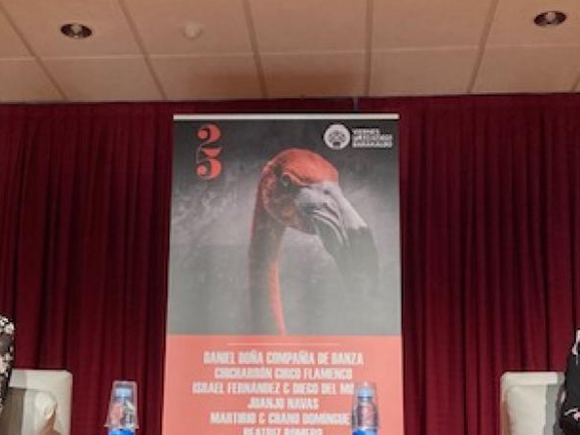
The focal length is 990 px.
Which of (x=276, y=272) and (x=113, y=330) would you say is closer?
(x=276, y=272)

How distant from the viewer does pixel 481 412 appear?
471 cm

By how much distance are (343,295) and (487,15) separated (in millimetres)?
1375

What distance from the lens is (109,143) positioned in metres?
5.16

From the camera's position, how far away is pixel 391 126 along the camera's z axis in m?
3.89

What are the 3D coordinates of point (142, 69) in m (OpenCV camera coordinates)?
(-0.70, -0.70, 4.74)

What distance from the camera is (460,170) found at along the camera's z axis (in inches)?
198

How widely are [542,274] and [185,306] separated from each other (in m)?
2.00

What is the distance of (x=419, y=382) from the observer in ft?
15.8

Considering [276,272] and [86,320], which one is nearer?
[276,272]

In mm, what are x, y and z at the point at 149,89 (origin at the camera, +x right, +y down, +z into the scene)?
(-705, -641, 4984)

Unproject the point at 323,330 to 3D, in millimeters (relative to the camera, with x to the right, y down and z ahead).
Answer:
(125, 421, 3659)

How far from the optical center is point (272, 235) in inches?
148

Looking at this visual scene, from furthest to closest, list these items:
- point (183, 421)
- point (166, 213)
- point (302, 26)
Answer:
1. point (166, 213)
2. point (302, 26)
3. point (183, 421)

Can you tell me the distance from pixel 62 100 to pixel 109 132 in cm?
29

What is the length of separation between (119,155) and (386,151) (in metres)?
1.79

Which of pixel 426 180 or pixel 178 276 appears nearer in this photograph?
pixel 178 276

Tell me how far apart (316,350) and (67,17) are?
5.85ft

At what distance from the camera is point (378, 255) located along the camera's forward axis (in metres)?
3.75

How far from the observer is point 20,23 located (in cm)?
426

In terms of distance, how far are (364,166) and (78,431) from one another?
6.66 ft

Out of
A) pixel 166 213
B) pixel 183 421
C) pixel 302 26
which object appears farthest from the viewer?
pixel 166 213

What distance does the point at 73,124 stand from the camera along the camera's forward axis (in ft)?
17.1
